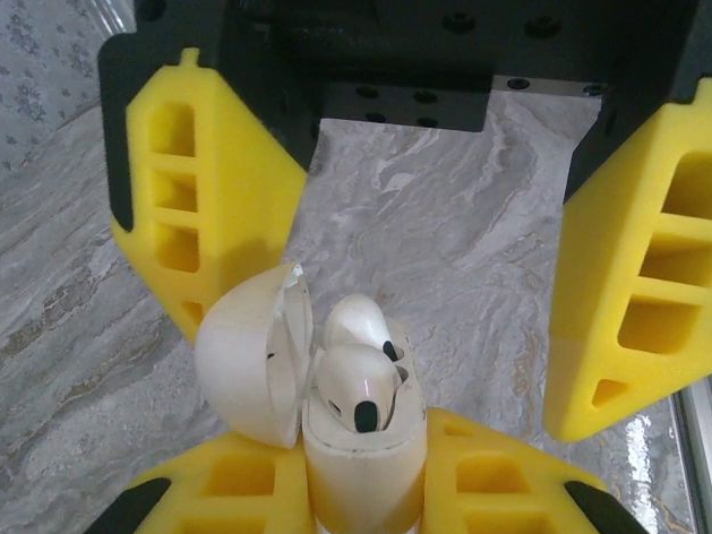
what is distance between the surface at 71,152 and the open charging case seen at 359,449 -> Approximately 64.9 centimetres.
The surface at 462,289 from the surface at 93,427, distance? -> About 28.8 centimetres apart.
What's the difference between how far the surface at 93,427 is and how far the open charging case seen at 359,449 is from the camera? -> Around 25.4 centimetres, I think.
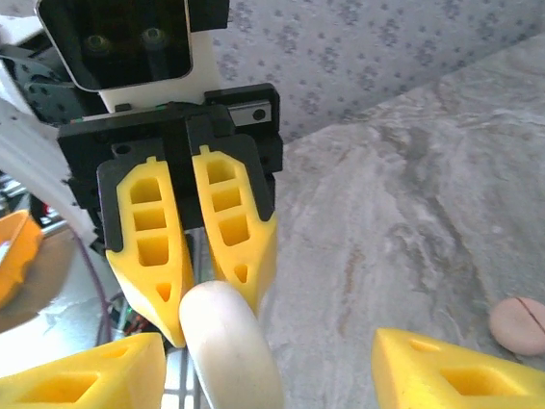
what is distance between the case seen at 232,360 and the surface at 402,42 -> Approximately 72.7 centimetres.
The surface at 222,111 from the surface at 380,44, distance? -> About 62.4 centimetres apart.
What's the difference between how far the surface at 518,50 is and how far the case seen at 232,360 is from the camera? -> Around 55.4 centimetres, I think.
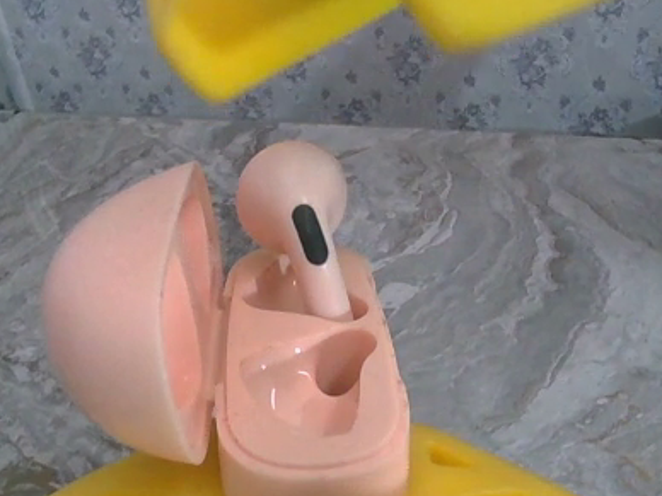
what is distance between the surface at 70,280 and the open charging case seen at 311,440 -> Approximately 2.8 centimetres.
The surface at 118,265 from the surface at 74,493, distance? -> About 2.5 centimetres apart.
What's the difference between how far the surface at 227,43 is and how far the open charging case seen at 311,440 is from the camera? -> Around 4.7 centimetres, I think.
